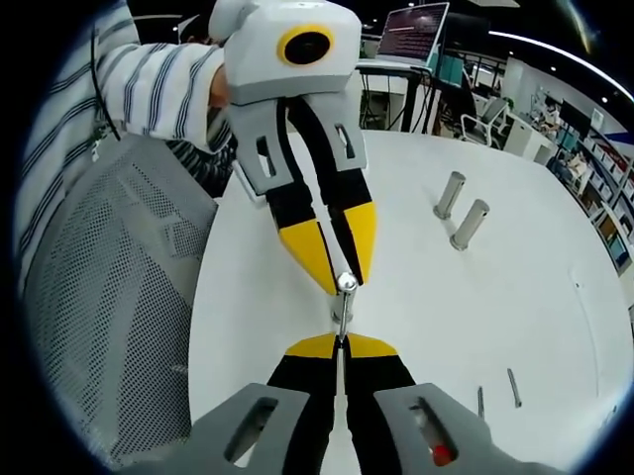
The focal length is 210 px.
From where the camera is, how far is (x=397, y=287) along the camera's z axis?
191 mm

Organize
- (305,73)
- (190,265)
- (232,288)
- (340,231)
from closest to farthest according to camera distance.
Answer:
(305,73)
(340,231)
(232,288)
(190,265)

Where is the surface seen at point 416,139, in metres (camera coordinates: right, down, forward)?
(0.202, -0.243, 0.423)

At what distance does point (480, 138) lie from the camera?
4.744 feet

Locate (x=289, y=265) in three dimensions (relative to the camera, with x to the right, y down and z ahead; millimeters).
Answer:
(-40, 24, 205)

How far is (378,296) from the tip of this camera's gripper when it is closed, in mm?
73

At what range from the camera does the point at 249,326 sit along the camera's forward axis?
16.4cm

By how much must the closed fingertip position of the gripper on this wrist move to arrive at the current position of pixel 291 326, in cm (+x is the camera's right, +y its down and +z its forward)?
(-3.7, 1.0, 4.1)

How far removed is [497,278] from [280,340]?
249 mm

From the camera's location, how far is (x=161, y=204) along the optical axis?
184 mm

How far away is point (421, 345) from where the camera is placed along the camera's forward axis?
154 mm

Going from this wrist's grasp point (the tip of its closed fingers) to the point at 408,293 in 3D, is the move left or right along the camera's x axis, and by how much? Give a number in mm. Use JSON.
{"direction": "right", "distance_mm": 70}

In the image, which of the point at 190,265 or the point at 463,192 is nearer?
the point at 190,265

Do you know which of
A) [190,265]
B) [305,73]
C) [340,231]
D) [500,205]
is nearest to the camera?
[305,73]

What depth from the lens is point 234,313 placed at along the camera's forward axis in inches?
6.72

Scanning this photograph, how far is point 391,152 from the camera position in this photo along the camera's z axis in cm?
36.3

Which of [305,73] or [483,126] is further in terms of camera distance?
[483,126]

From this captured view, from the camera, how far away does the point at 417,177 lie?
1.026 feet

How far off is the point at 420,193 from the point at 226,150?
68.6 cm

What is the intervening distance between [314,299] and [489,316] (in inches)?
7.29

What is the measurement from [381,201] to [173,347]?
1.008 ft

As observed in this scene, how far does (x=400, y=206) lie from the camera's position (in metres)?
0.264

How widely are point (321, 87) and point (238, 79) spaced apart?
0.053 m

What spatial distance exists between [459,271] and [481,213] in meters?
0.069

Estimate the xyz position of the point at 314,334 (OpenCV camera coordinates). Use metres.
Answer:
(-0.013, 0.077, 0.162)

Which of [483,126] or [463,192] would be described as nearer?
[463,192]

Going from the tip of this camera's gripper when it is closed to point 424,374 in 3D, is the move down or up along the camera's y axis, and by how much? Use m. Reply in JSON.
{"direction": "down", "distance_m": 0.049}
